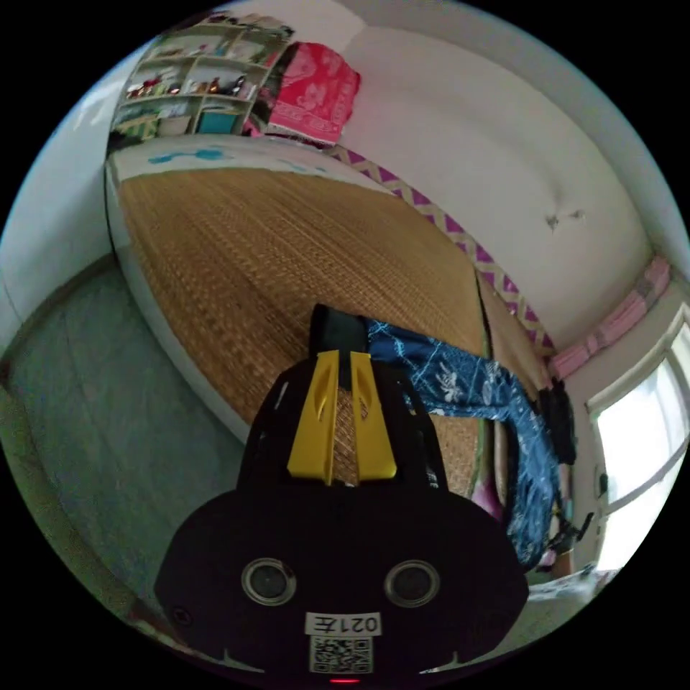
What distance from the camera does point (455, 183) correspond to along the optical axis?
5.087ft

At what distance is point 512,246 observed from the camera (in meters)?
1.696

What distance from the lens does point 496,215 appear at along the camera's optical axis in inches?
62.13

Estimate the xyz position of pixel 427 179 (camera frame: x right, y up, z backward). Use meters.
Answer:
(0.883, 1.902, -1.647)

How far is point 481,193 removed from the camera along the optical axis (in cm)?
149.3

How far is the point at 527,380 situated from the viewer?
958 millimetres

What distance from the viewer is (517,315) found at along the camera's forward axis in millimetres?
2148

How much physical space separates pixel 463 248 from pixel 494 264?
0.442 m

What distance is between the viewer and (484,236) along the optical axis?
1794 mm

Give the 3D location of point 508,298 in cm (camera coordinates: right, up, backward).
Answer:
(210.0, 69.3, -209.2)

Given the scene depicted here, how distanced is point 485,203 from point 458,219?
0.378 meters

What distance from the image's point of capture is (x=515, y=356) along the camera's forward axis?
100.8 centimetres

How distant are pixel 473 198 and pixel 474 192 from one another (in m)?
0.063

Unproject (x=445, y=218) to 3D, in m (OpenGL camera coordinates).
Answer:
(1.128, 1.518, -1.862)

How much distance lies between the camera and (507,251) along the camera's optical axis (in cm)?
176.1

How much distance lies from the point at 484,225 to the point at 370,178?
142.0 centimetres
